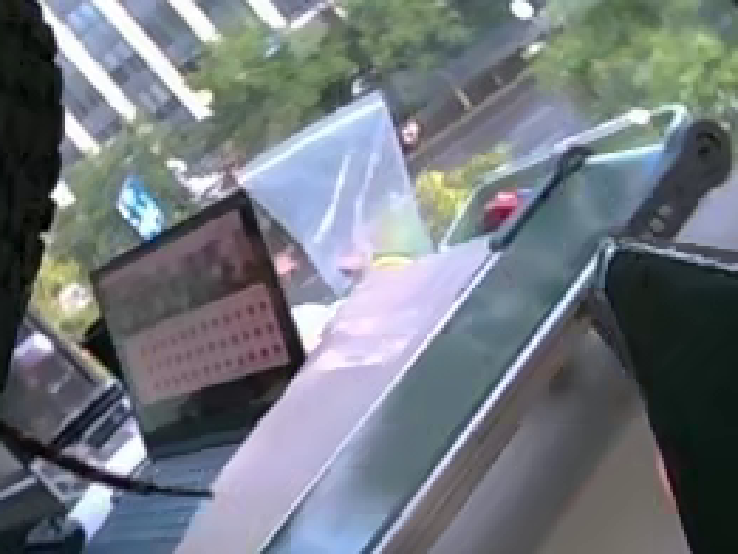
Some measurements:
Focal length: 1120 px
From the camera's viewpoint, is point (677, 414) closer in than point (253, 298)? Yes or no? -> yes
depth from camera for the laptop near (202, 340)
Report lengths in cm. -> 113.6
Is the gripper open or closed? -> It looks open
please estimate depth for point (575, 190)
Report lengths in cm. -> 68.1
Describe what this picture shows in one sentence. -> A tilted view of a long greenish surface with metal edges, next to an open laptop and a clear plastic sheet or bag, with trees, a road and a building in the background.
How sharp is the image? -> Blurry and low in detail
